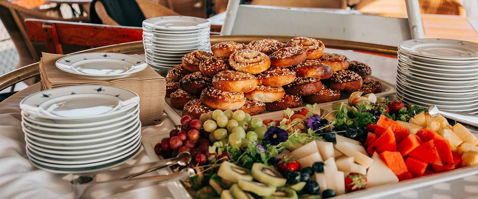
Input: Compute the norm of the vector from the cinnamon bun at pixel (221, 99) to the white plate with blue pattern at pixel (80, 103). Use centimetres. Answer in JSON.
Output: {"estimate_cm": 27.5}
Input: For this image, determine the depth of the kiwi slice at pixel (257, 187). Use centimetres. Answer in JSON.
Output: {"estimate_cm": 76.9}
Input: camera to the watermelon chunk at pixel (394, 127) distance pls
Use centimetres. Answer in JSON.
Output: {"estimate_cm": 93.0}
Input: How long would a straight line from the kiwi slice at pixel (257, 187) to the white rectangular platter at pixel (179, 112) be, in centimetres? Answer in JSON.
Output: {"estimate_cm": 40.0}
